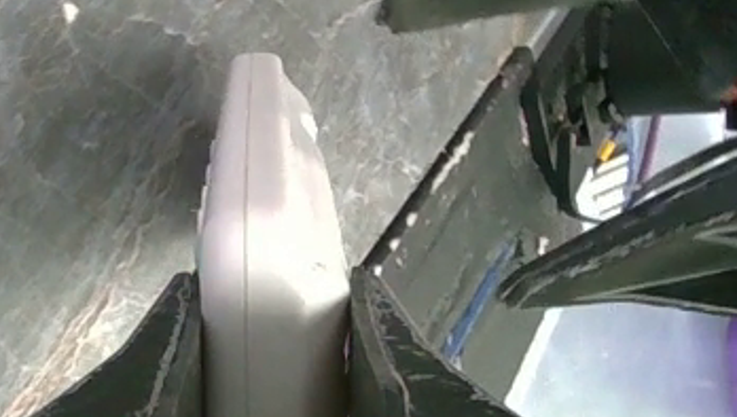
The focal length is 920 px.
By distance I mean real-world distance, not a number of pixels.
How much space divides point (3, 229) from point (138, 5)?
0.07 meters

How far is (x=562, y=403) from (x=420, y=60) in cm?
21.5

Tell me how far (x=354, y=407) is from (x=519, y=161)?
31.4 cm

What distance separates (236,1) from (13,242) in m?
0.10

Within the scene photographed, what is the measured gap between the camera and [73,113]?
0.20 metres

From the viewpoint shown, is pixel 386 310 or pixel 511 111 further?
pixel 511 111

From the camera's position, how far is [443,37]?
0.36 metres

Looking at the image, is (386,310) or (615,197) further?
(615,197)

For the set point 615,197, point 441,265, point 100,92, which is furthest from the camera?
point 615,197

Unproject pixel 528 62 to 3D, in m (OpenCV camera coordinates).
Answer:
(0.074, -0.069, 0.435)

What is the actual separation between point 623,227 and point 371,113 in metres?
0.15

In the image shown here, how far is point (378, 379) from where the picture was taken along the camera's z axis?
0.332 ft

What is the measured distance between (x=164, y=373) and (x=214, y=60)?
0.509 feet

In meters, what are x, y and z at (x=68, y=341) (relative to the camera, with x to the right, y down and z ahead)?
(-0.067, 0.030, 0.200)

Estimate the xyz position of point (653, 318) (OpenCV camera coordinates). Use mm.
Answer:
(187, 73, 625)

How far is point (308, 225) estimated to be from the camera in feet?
0.42

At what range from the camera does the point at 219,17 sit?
24.3 cm

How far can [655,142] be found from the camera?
59.4 centimetres

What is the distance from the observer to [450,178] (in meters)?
0.36

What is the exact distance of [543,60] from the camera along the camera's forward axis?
17.45 inches

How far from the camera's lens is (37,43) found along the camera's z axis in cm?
19.0

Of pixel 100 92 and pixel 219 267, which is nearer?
pixel 219 267

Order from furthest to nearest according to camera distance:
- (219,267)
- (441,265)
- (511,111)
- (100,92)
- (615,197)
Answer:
(615,197), (511,111), (441,265), (100,92), (219,267)
